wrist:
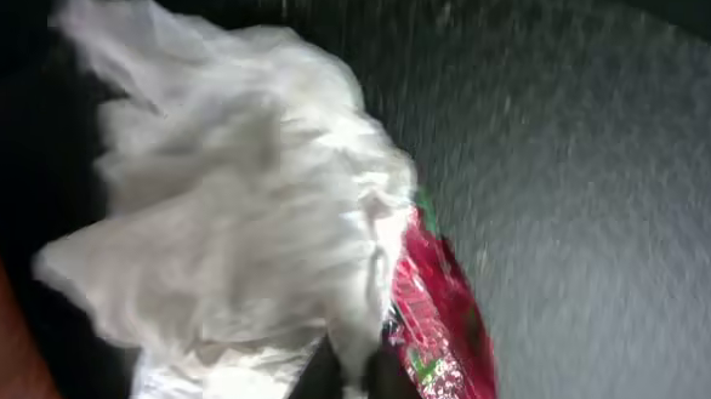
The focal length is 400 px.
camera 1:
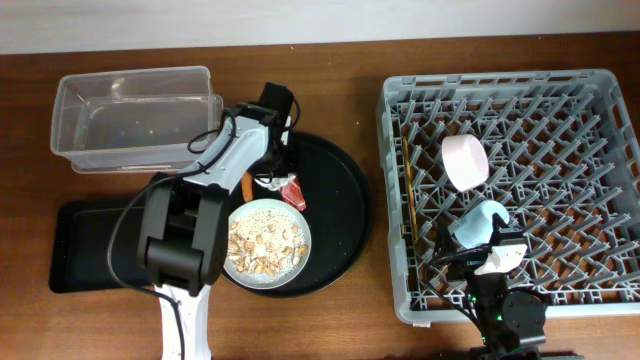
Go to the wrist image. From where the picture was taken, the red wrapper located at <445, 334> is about 3.8 in away.
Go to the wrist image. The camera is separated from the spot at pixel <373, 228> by 3.4 in.
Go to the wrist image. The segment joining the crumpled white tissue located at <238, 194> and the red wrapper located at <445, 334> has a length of 2.4 in.
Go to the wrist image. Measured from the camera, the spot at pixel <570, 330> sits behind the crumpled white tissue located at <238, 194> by 1.1 in.
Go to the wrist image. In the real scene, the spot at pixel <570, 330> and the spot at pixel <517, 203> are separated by 1.7 in, point to point.
